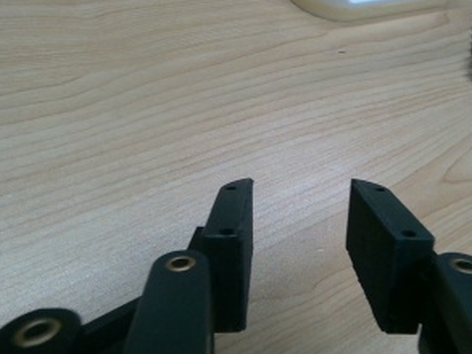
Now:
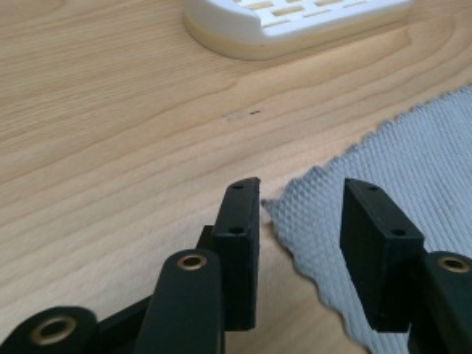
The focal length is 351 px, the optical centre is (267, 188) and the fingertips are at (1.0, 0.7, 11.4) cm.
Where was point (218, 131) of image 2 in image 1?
[318, 59]
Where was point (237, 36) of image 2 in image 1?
out of view
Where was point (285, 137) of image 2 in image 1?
[364, 69]
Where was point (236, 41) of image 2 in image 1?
[326, 3]
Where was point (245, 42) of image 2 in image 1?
[333, 5]
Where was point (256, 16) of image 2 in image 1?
out of view
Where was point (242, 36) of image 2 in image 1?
out of view
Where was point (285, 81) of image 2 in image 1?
[360, 36]
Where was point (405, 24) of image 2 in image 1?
[444, 9]
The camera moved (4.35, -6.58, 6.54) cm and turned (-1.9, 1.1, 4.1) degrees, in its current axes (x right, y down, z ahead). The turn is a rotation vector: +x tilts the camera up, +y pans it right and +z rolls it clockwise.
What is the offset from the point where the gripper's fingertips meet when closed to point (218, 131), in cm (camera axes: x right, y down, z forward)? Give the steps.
In image 1: (318, 59)
Lens distortion: small
Corrected for the turn = (318, 59) rotated by (1.9, -1.1, -4.1) degrees = (302, 43)
Parallax in y = 43 - 131 = -88 px
Pixels from centre = 43 - 188 = -145 px
Depth = (focal length * move down - pixels from centre * move ahead) / parallax = (351 * (-6.58) - (-145) * 6.54) / (-88) = (-2309.58 - (-948.3)) / (-88) = -1361.28 / (-88) = 15.5 cm
Right of the camera = (x - centre x) * depth / focal length = (218 - 267) * 15.5 / 351 = -2.2 cm
Down from the camera = (y - centre y) * depth / focal length = (131 - 188) * 15.5 / 351 = -2.5 cm
Offset = (right, down, depth) - fingertips = (-2.2, -2.5, 15.5) - (1.0, 0.7, 11.4) = (-3.2, -3.2, 4.1) cm
Between the fingers? no
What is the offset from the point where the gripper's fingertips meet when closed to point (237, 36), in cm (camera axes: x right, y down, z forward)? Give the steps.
In image 1: out of view, so can't triangulate
Depth ≈ 17.3 cm
Right of the camera = (x - centre x) * depth / focal length = (237 - 267) * 17.3 / 351 = -1.5 cm
Down from the camera = (y - centre y) * depth / focal length = (36 - 188) * 17.3 / 351 = -7.5 cm
Offset = (right, down, depth) - fingertips = (-1.5, -7.5, 17.3) - (1.0, 0.7, 11.4) = (-2.5, -8.2, 5.9) cm
Between the fingers? no
